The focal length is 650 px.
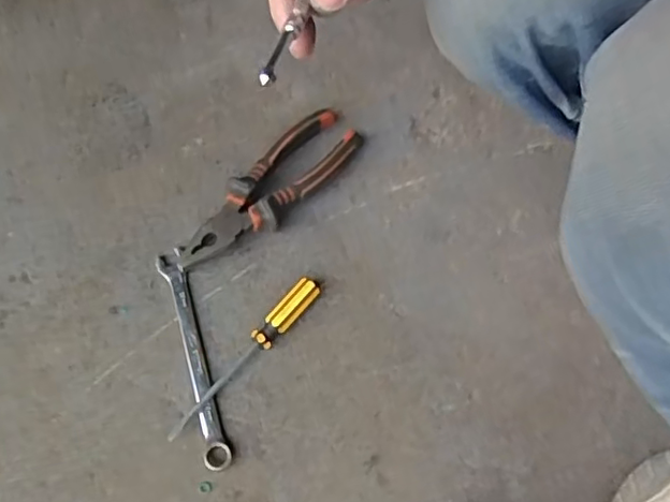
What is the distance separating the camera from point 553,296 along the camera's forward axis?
0.57 meters

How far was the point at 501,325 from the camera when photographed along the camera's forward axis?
0.55 m

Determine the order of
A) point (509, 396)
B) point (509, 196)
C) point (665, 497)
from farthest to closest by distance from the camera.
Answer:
1. point (509, 196)
2. point (509, 396)
3. point (665, 497)

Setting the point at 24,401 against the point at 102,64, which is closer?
the point at 24,401

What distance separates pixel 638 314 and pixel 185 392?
36.1cm

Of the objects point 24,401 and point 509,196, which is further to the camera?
point 509,196

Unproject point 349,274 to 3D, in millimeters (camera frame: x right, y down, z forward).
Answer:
(10, 20, 550)

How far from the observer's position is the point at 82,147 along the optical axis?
22.26 inches

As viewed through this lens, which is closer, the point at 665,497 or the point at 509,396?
the point at 665,497

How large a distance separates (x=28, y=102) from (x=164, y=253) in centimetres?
20.4

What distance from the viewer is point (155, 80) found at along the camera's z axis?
601 millimetres

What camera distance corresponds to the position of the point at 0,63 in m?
0.59

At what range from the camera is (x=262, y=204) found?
534 mm

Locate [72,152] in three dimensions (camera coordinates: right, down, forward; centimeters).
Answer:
(-23.8, -8.9, 56.2)

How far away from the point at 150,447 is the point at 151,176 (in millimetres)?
233

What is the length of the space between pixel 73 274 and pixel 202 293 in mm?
112

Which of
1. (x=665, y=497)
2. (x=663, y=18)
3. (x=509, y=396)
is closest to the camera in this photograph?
(x=663, y=18)

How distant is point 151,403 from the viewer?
1.615ft

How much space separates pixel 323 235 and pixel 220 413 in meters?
0.17

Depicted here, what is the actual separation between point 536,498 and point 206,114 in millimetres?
419

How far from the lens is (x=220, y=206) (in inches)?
22.02

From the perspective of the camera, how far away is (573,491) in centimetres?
51.2

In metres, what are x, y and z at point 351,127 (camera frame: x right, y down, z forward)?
(0.012, -0.112, 0.598)
